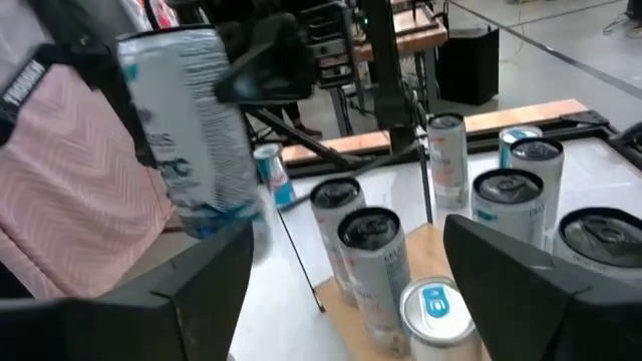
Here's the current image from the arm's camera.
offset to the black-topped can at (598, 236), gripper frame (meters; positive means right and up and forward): (0.170, -0.053, 0.087)
